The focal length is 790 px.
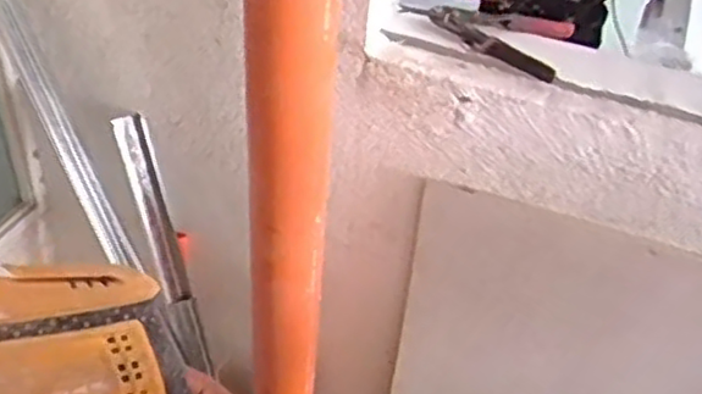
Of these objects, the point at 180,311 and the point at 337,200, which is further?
the point at 180,311

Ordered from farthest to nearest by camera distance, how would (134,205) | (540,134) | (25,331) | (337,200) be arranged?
1. (134,205)
2. (337,200)
3. (540,134)
4. (25,331)

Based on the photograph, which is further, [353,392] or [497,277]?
[353,392]

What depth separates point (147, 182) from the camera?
1.358 metres

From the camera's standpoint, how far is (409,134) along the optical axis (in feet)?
3.623

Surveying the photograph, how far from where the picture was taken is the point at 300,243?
3.725 ft

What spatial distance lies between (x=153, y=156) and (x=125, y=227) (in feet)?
0.544

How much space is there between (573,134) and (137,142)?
28.19 inches

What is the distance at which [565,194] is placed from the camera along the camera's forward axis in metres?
1.060

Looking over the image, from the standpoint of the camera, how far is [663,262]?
1.049 m

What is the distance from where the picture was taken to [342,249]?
1.281 metres

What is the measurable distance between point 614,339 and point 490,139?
1.118 feet

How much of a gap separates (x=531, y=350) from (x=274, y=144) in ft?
1.637

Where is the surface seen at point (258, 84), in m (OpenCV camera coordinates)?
(-0.112, -0.135, 0.954)

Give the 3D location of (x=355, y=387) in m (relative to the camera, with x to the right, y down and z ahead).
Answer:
(0.009, 0.343, 1.430)

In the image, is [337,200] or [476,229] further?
[337,200]

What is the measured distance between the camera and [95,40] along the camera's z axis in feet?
4.085

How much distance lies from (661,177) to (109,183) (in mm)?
916

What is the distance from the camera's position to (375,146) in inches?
45.29

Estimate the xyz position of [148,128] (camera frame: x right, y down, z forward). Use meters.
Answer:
(-0.337, -0.114, 1.318)

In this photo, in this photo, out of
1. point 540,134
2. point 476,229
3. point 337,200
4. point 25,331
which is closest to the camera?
point 25,331

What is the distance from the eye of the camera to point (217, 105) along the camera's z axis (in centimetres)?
121.4

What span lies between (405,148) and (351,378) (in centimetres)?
50.1
